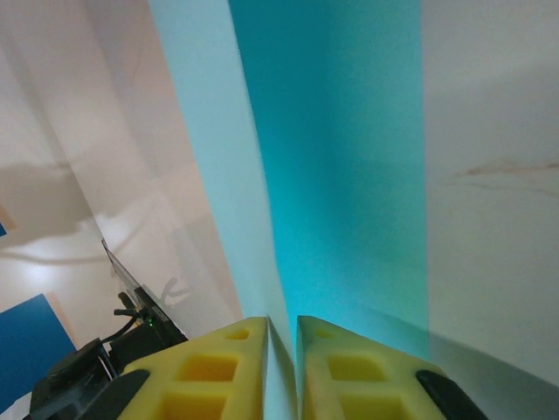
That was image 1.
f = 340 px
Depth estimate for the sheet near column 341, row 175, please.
8.4 cm
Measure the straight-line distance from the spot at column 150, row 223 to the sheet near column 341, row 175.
22.7 cm
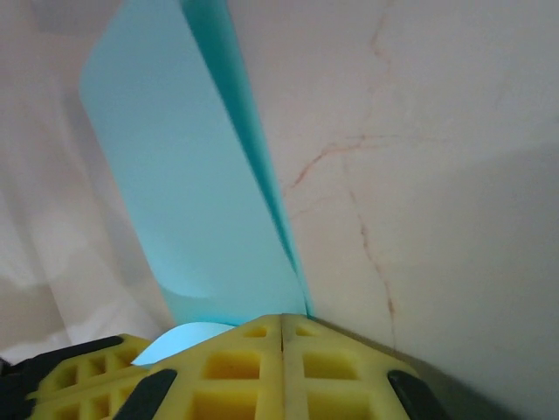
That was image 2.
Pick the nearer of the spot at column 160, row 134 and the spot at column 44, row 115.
the spot at column 160, row 134
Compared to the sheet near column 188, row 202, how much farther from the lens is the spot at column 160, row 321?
7.2 cm
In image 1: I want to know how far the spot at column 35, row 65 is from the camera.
42.2 cm
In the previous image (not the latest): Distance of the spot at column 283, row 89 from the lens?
8.6 cm
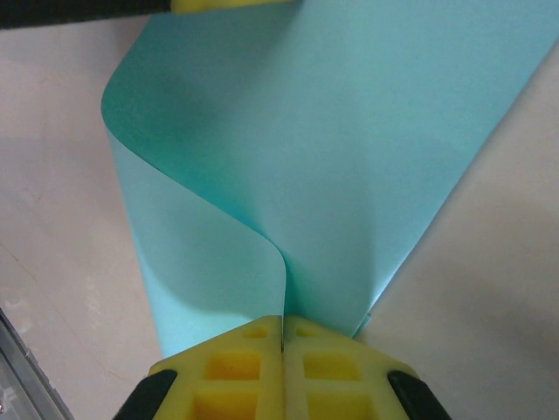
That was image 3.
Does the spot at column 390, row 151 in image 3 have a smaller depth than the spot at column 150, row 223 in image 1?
yes
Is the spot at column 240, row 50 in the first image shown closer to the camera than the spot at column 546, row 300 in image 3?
no
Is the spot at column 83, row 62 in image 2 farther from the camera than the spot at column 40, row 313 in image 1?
no
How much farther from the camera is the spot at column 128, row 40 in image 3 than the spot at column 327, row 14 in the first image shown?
4.9 cm
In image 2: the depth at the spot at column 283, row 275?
9.2 cm
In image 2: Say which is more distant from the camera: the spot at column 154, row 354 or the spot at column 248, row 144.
the spot at column 154, row 354
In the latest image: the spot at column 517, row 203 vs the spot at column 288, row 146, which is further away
the spot at column 288, row 146
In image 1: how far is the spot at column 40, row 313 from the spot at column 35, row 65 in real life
42.9 cm
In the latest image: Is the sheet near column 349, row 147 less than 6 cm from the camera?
no
